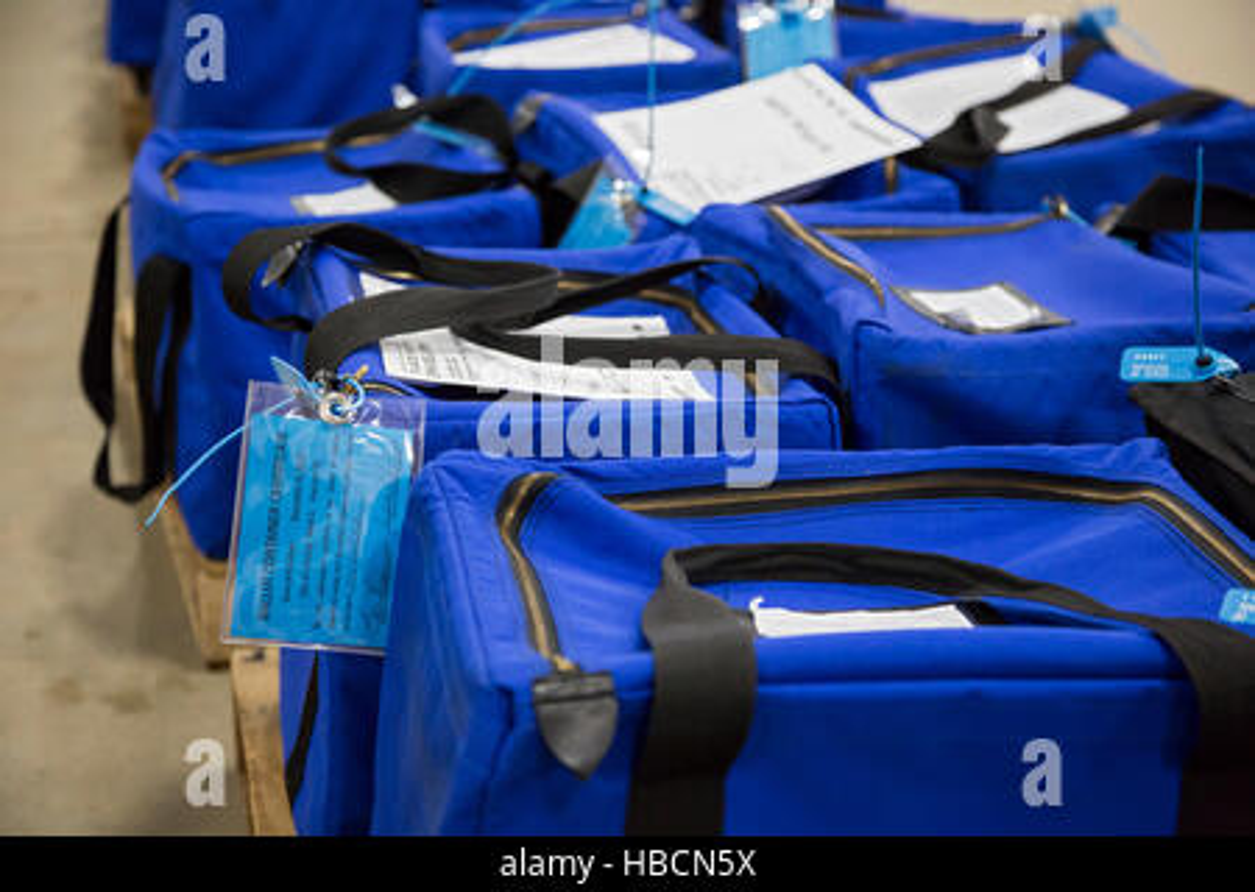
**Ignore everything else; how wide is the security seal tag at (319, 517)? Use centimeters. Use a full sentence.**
The physical width of the security seal tag at (319, 517) comes out to 10.1cm.

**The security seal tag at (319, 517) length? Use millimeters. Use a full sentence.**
In the real world, the longest dimension of the security seal tag at (319, 517) is about 162mm.

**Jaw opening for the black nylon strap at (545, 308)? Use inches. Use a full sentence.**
The black nylon strap at (545, 308) measures 1.9in across.

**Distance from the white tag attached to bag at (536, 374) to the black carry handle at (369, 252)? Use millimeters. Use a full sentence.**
The distance separating the black carry handle at (369, 252) and the white tag attached to bag at (536, 374) is roughly 212mm.

